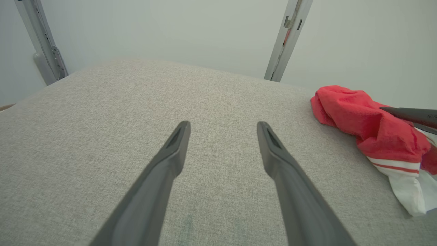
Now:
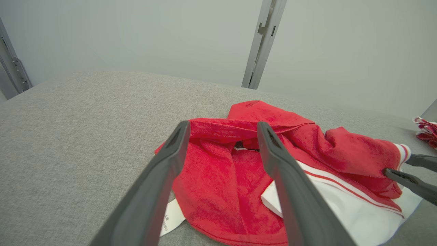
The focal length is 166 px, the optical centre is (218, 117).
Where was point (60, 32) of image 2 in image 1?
[94, 23]
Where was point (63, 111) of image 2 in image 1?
[108, 93]
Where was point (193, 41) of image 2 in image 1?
[218, 33]
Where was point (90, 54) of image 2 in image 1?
[121, 44]
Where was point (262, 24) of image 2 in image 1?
[288, 18]
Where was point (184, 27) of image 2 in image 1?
[210, 19]
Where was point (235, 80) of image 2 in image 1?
[257, 74]
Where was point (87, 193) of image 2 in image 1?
[136, 161]
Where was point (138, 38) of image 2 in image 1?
[166, 30]
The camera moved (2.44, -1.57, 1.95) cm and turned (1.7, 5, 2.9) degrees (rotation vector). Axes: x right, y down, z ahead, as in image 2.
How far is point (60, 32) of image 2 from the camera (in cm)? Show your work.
Same point in image 1: (94, 23)
Lens distortion: too large to triangulate
Depth by eye ≈ 60.9 cm
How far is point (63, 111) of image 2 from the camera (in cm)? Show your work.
Same point in image 1: (108, 93)
Lens distortion: too large to triangulate
Depth by eye ≈ 24.8 cm
